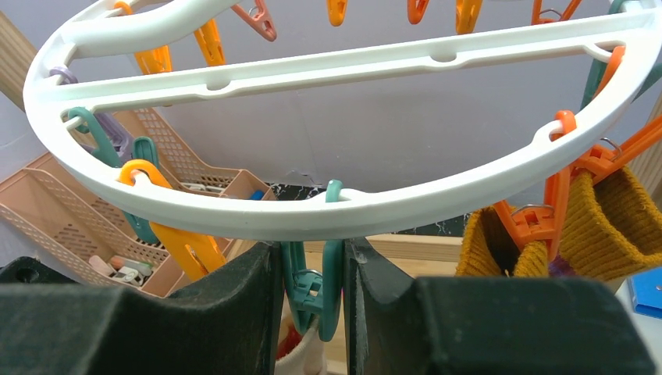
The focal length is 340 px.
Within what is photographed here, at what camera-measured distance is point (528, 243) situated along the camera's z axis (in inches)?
5.90

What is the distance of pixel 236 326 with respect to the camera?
6.2 centimetres

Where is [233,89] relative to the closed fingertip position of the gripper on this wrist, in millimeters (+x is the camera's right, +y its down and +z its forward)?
(-37, -63, 3)

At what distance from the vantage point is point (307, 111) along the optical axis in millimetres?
678

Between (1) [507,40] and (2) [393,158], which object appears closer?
(1) [507,40]

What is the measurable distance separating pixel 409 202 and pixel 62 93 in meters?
0.160

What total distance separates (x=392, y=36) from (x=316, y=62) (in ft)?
1.375

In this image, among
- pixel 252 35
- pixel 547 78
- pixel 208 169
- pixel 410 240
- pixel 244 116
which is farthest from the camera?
pixel 208 169

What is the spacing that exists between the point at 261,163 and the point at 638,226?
2.497 feet

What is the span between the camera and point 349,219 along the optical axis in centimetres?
10.3

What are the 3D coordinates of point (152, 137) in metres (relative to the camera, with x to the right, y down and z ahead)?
(-0.432, -0.128, 0.813)

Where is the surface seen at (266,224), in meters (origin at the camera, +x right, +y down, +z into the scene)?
(-0.020, 0.010, 0.103)

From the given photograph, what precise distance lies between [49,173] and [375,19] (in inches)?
26.36

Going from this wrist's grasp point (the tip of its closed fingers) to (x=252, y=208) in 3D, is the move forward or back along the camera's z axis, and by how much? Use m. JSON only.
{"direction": "back", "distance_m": 0.047}

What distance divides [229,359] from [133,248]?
78.6 centimetres

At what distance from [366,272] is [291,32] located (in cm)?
57.7

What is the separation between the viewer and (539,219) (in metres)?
0.146

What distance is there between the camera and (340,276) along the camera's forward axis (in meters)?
0.122

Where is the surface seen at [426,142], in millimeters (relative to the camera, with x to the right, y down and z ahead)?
(172, -88, 614)

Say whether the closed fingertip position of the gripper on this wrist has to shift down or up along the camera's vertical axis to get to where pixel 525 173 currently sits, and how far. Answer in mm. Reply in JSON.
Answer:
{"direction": "up", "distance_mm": 23}

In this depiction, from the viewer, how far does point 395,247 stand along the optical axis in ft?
1.903

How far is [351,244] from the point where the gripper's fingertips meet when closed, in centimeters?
4.0

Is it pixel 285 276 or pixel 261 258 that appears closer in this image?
pixel 261 258

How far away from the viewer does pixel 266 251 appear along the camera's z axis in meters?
0.105

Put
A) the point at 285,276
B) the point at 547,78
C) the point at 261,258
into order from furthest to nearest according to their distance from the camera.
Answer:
the point at 547,78, the point at 285,276, the point at 261,258

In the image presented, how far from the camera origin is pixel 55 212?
0.663m
